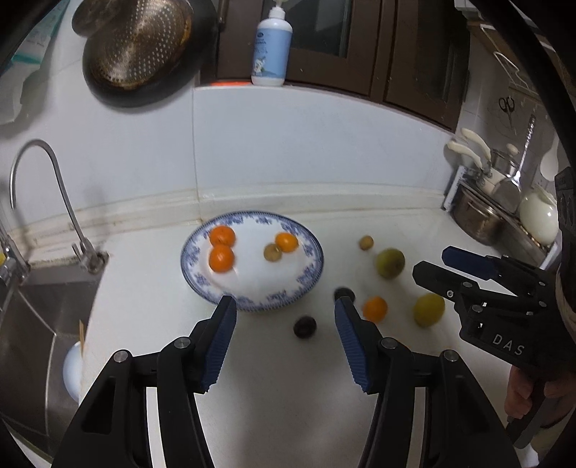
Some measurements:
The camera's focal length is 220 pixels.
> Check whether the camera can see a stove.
no
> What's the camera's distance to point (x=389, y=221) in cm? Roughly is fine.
47 cm
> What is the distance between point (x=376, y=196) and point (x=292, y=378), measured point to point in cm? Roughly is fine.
43 cm
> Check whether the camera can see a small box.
no
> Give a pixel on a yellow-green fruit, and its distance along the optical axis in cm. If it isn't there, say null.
(x=428, y=310), 24 cm
